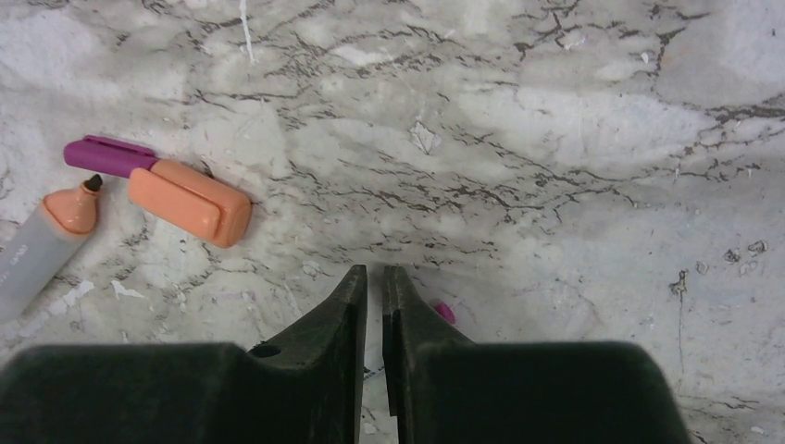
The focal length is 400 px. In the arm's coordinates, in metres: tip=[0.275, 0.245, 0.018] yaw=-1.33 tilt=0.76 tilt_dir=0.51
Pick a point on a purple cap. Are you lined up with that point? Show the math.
Purple cap: pixel (102, 154)
Spot straight below the gripper: (381, 269)
Error right in the picture ≈ -0.114 m
Error up in the picture ≈ 0.044 m
Picture right, in the arm's axes = (cos(yaw), sin(yaw)) = (cos(-1.33), sin(-1.33)) = (0.238, -0.971)
Picture up, in the arm's axes = (-sin(yaw), cos(yaw)) = (0.971, 0.238)
Move = error right × picture right + error up × picture up = -0.114 × (0.238, -0.971) + 0.044 × (0.971, 0.238) = (0.016, 0.121) m
Target = tip + move = (0.275, 0.245) + (0.016, 0.121) = (0.291, 0.366) m
Length of the move = √(0.016² + 0.121²) = 0.122 m
Lined up (within 0.02 m)? 0.122 ≥ 0.02, so no
